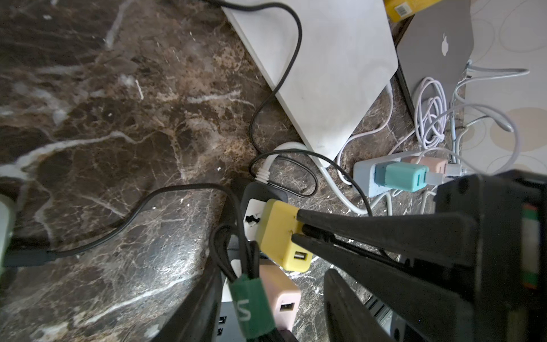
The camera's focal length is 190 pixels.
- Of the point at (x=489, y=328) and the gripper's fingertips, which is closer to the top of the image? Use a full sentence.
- The gripper's fingertips are closer to the top edge than the point at (x=489, y=328).
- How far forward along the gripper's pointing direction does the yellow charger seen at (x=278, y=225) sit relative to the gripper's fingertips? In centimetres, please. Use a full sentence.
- Along the gripper's pointing direction, the yellow charger seen at (x=278, y=225) lies ahead of the fingertips by 4.9 centimetres.
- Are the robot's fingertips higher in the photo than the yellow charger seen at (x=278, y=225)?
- No.
